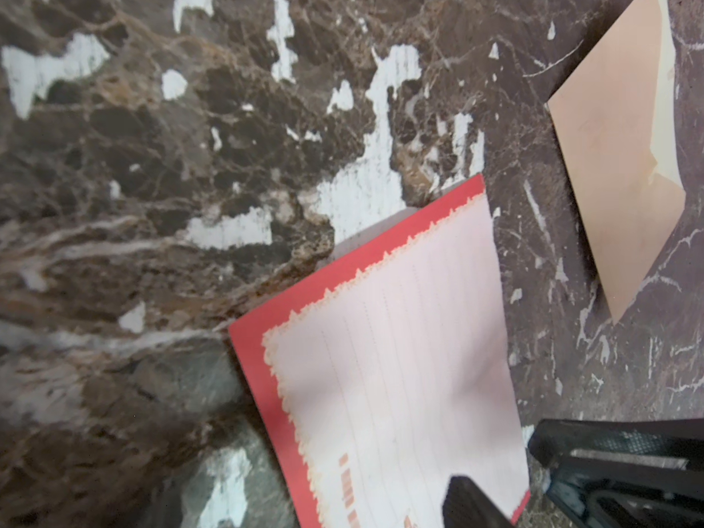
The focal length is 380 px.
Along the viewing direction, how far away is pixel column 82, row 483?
around 7.8 centimetres
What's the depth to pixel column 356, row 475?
around 13.5 centimetres
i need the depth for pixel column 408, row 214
around 14.4 centimetres
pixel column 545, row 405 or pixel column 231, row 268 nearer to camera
pixel column 231, row 268
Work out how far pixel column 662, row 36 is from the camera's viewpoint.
around 25.3 centimetres
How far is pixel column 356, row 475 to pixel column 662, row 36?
around 29.0 centimetres
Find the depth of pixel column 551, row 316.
around 22.7 centimetres
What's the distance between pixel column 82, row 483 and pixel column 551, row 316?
around 22.7 centimetres
